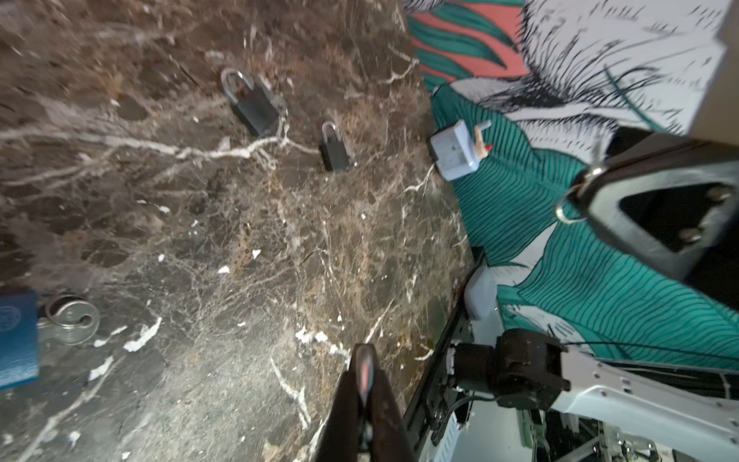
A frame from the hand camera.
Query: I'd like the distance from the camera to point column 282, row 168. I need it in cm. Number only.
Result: 26.2
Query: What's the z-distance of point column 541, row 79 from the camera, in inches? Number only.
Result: 20.8
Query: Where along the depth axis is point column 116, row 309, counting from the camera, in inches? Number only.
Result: 6.3
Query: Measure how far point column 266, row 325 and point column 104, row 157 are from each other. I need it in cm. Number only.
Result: 14.8
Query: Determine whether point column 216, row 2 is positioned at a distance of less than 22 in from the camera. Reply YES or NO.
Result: YES
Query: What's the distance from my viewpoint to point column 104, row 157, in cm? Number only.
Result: 16.2
